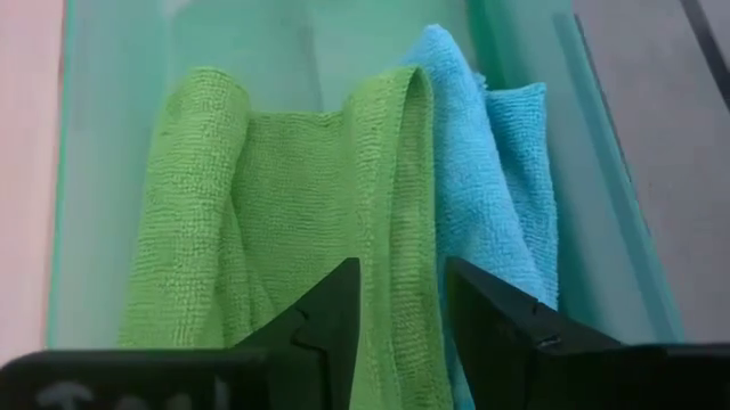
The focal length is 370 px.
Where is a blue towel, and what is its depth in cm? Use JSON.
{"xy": [495, 201], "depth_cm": 12.5}
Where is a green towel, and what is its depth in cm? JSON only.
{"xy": [290, 191], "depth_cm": 16.3}
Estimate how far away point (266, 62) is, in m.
0.20
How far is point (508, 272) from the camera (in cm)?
11.7
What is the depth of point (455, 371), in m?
0.12
